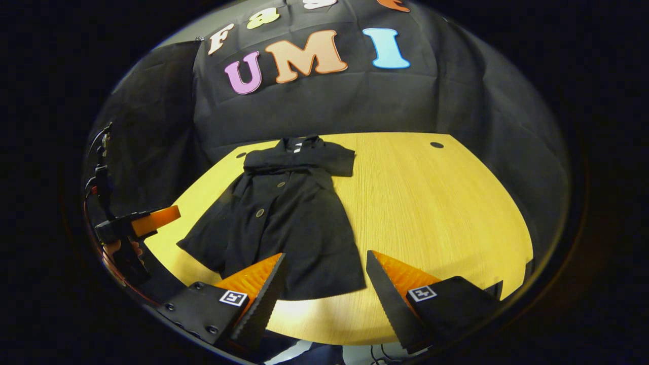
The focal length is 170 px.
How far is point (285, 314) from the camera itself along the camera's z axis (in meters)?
0.177

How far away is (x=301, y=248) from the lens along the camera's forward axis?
26.4cm

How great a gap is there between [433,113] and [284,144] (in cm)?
63.7

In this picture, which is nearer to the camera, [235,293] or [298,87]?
[235,293]

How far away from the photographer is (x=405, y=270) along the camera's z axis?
0.326 feet

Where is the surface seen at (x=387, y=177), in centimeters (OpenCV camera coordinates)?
(15.9, -5.7, 37.9)

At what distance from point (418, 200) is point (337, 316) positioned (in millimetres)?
283

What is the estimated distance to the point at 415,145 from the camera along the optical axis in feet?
1.601

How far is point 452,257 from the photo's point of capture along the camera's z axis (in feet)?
0.620

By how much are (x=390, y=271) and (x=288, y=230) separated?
224mm

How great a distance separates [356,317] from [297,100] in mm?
831

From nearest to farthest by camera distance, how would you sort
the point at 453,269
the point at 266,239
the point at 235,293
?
the point at 235,293 → the point at 453,269 → the point at 266,239

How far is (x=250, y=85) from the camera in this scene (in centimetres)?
58.7

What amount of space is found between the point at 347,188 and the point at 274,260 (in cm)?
27.7

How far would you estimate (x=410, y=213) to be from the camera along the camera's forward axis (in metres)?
0.281

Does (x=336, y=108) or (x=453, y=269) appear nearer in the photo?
(x=453, y=269)

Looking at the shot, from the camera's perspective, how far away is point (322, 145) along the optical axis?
51.0 centimetres

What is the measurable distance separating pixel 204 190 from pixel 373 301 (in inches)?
23.34

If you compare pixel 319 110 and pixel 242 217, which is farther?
pixel 319 110

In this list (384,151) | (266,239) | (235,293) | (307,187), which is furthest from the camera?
(384,151)

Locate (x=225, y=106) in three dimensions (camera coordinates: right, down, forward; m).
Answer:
(-0.534, -0.582, 0.684)

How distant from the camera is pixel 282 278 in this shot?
0.397 ft

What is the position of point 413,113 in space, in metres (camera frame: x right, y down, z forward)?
(0.382, -0.399, 0.529)
